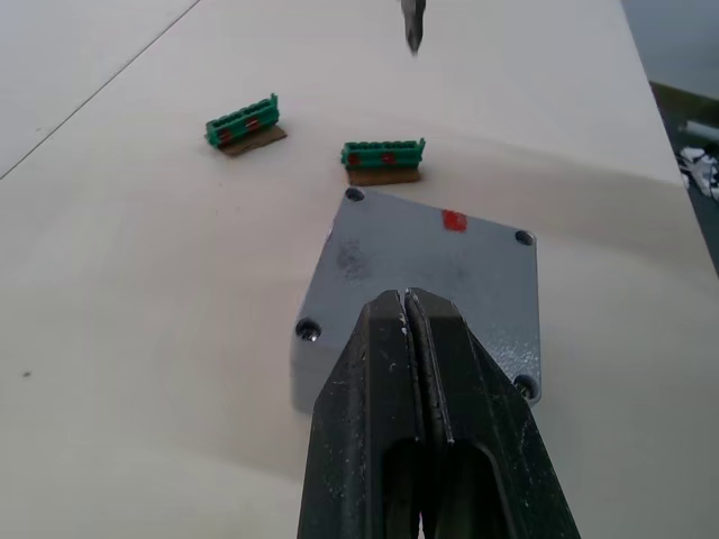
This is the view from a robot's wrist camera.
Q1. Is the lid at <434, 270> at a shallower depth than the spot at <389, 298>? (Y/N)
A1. N

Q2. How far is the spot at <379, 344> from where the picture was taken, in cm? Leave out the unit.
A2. 7.1

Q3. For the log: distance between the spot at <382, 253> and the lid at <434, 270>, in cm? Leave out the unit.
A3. 1.8

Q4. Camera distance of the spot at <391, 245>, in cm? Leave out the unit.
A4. 15.2

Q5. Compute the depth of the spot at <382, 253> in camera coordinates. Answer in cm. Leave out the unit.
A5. 14.9

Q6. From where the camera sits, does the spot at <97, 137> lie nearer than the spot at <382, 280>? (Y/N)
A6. N

